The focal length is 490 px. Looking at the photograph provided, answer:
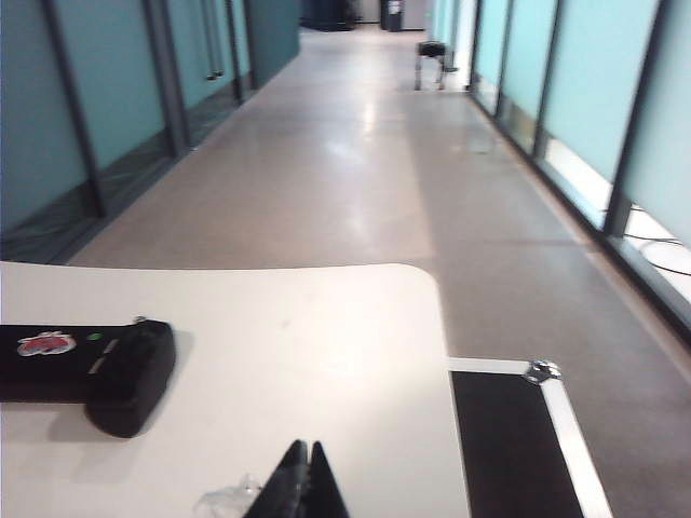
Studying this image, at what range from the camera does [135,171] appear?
250.1 centimetres

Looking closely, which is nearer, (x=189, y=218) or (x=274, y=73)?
(x=189, y=218)

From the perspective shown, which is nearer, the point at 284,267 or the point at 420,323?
the point at 420,323

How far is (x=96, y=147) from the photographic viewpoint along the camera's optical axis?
7.041 feet

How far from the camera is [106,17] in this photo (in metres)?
2.175

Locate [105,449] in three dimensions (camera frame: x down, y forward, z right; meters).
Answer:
(0.143, 0.366, -0.183)

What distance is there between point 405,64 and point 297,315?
5505 mm

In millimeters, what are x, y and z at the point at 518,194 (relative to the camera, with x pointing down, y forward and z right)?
(-310, 2428, 824)

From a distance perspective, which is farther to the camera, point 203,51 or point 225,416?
point 203,51

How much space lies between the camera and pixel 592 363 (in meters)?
1.370

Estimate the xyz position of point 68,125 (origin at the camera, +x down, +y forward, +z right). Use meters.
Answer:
(-0.520, 1.946, -1.116)

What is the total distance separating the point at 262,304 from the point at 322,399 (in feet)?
0.518

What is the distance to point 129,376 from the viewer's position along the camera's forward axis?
382 millimetres

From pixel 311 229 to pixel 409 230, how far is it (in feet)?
1.406

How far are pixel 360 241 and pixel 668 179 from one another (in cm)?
109.6

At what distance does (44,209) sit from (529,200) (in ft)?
6.787

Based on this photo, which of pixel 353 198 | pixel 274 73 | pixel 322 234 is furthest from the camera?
pixel 274 73

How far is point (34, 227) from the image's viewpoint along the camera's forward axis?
5.924 feet

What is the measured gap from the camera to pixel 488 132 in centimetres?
338.6

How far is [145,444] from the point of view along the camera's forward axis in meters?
0.370

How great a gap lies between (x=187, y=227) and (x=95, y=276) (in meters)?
1.675

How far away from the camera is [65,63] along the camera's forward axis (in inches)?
74.60

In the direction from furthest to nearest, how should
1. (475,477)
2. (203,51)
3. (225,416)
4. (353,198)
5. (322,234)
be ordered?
(203,51) → (353,198) → (322,234) → (475,477) → (225,416)
